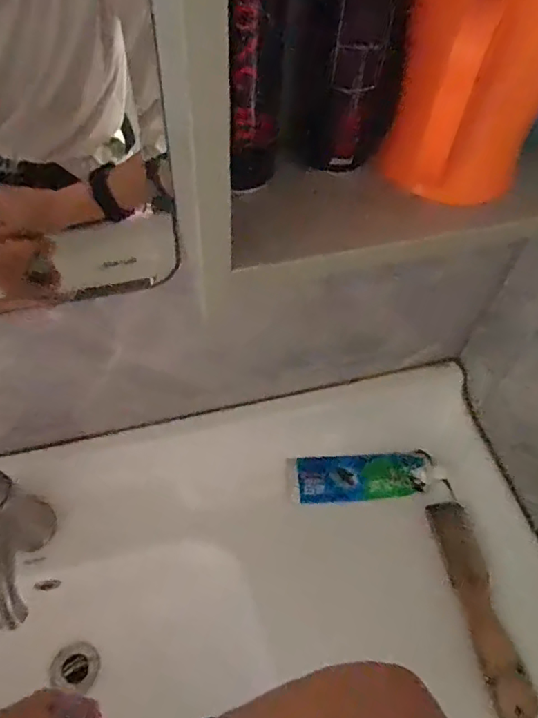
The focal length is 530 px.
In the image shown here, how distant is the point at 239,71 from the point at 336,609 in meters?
0.569

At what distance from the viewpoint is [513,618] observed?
1.946 ft

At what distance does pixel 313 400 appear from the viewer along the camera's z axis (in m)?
0.676

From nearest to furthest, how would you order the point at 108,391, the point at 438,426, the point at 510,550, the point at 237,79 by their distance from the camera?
the point at 237,79, the point at 108,391, the point at 510,550, the point at 438,426

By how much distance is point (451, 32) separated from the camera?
10.45 inches

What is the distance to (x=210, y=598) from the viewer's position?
0.624 m

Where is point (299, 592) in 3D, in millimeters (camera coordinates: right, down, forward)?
(36, 281, 624)

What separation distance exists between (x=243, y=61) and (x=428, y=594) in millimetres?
578

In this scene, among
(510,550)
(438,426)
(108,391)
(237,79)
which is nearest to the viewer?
(237,79)

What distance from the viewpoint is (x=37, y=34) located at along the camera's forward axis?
0.632m

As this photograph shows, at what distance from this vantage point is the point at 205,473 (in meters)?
0.656

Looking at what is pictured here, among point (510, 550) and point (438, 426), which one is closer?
point (510, 550)

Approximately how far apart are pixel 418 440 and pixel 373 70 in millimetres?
495

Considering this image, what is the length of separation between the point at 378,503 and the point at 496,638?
0.611 ft

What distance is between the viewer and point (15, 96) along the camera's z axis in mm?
668

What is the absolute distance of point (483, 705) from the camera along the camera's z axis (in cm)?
55.8

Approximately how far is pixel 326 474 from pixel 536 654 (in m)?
0.293

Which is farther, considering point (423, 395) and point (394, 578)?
point (423, 395)

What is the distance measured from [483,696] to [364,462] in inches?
11.08

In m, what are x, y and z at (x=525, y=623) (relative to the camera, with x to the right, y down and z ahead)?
(0.282, 0.292, 0.584)

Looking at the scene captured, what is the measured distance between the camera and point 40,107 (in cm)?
68.6

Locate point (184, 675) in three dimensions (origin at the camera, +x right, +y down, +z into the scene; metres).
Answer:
(-0.098, 0.367, 0.594)

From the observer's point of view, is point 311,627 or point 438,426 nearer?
point 311,627
